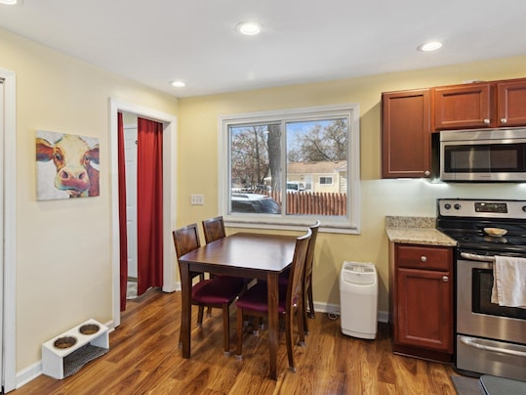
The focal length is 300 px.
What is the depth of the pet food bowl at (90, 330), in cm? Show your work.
Edges: (78, 329), (99, 329)
Real size ≈ 17.5 cm
Apparent size = 99 − 78 = 21 px
Distance = focal length × real size ÷ apparent size = 300 × 17.5 ÷ 21 = 250.0 cm
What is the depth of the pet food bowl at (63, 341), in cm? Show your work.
Edges: (53, 344), (77, 340)
Real size ≈ 18.7 cm
Apparent size = √((77 − 53)² + (344 − 340)²) = 24 px
Distance = focal length × real size ÷ apparent size = 300 × 18.7 ÷ 24 = 233.8 cm
